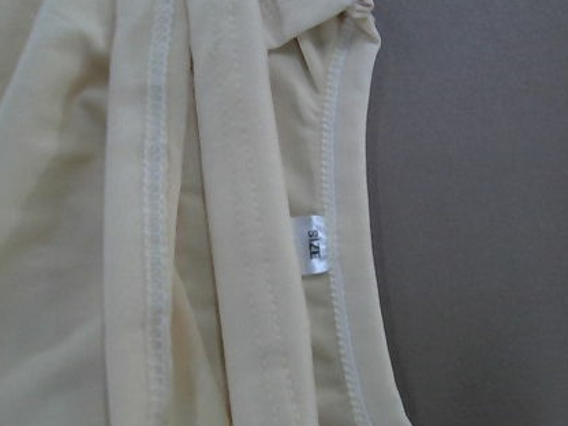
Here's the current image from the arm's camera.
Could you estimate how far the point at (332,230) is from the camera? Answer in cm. 21.6 cm
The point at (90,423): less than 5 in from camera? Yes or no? no
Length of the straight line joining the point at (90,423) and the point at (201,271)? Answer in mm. 59 mm
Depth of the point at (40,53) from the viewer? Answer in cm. 23.5 cm
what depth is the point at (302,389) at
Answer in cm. 19.2 cm
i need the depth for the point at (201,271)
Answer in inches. 8.4 in
